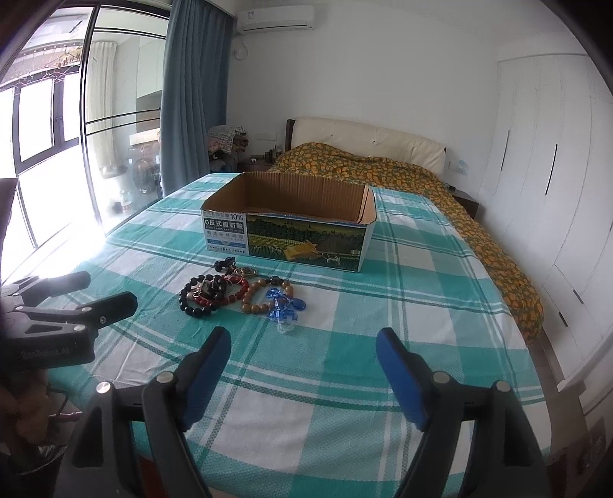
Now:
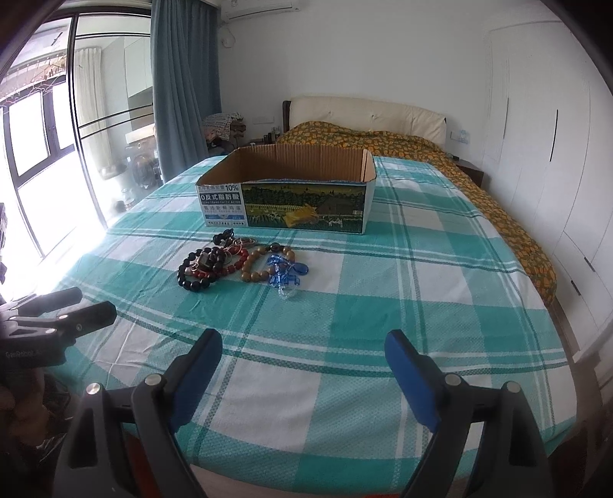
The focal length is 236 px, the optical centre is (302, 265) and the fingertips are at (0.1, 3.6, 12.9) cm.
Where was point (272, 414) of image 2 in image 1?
[269, 439]
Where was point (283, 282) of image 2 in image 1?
[281, 317]
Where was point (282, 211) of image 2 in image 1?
[283, 245]
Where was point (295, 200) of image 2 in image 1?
[297, 235]
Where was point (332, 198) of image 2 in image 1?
[332, 237]
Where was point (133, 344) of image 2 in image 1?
[134, 363]
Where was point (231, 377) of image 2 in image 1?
[232, 404]
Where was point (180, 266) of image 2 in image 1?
[182, 290]
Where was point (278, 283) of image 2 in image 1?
[277, 318]
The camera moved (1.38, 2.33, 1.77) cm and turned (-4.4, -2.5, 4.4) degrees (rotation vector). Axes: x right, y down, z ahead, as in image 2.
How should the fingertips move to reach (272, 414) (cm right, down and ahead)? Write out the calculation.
In image 1: (269, 439)
Lens distortion: large, but it mostly cancels out here
Corrected for the turn = (269, 439) rotated by (4.4, 2.5, -4.4) degrees = (293, 413)
Disparity in x = 293 − 272 = 21 px
Pixels from centre = 293 − 302 = -9 px
Depth = (focal length × move right − pixels from centre × move ahead) ÷ disparity = (236 × 1.38 − (-9) × 1.77) ÷ 21 = (325.68 − (-15.93)) ÷ 21 = 341.61 ÷ 21 = 16.3 cm
Right of the camera ≈ -2.4 cm
Down from the camera ≈ 12.1 cm
From the fingertips = (right, down, depth) − fingertips = (-2.4, 12.1, 16.3) − (0.1, 3.6, 12.9) = (-2.5, 8.5, 3.4) cm
Would the fingertips close on that exact spot? no
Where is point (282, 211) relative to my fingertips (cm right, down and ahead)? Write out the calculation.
In image 1: (283, 245)
Lens distortion: small
Corrected for the turn = (283, 245) rotated by (4.4, 2.5, -4.4) degrees = (291, 228)
Disparity in y = 228 − 211 = 17 px
Pixels from centre = 228 − 265 = -37 px
Depth = (focal length × move down − pixels from centre × move ahead) ÷ disparity = (236 × 2.33 − (-37) × 1.77) ÷ 17 = (549.88 − (-65.49)) ÷ 17 = 615.37 ÷ 17 = 36.2 cm
Right of the camera ≈ -3.2 cm
Down from the camera ≈ -8.4 cm
From the fingertips = (right, down, depth) − fingertips = (-3.2, -8.4, 36.2) − (0.1, 3.6, 12.9) = (-3.3, -12.0, 23.3) cm
Would the fingertips close on that exact spot? no
